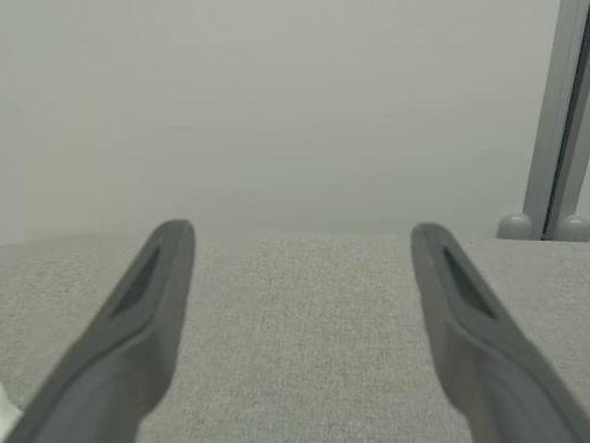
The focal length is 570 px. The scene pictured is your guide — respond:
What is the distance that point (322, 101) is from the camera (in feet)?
2.12

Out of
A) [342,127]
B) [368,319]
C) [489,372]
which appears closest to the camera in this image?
[489,372]

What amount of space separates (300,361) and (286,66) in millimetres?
416

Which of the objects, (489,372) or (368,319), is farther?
(368,319)

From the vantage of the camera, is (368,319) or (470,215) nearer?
(368,319)

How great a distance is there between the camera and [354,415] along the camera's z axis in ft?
0.86

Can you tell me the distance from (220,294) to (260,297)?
0.03m

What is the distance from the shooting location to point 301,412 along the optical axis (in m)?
0.27

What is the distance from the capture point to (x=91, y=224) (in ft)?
2.55

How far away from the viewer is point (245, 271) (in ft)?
1.26

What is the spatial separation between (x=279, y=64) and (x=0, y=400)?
1.534ft

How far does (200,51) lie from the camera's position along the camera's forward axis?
2.097 ft

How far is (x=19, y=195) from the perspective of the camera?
0.77m

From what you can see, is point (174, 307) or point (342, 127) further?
point (342, 127)

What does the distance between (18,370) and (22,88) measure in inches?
19.17

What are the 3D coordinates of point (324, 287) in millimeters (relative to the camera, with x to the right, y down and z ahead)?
(19, 42, 358)

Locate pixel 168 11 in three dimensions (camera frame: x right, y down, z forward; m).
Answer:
(-0.137, -0.230, 0.622)

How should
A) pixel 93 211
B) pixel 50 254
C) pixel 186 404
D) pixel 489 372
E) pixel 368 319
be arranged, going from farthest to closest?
pixel 93 211
pixel 50 254
pixel 368 319
pixel 186 404
pixel 489 372

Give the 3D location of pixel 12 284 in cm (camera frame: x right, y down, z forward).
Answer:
(-19.0, 4.2, 39.3)

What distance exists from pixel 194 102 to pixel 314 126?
143mm

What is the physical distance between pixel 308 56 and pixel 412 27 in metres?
0.12

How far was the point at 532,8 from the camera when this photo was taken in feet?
1.87

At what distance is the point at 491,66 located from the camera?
1.976ft
